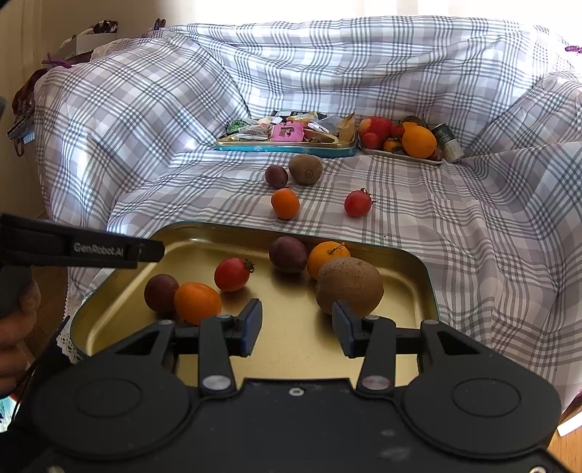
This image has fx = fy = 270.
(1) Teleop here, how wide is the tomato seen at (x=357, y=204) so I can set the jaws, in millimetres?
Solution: 41 mm
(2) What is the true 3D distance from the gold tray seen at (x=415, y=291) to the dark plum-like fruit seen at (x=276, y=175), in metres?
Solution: 0.262 m
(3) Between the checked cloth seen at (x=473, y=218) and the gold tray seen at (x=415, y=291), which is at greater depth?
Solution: the checked cloth
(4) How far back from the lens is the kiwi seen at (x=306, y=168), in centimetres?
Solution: 40.9 cm
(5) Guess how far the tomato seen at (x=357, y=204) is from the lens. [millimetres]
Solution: 343 mm
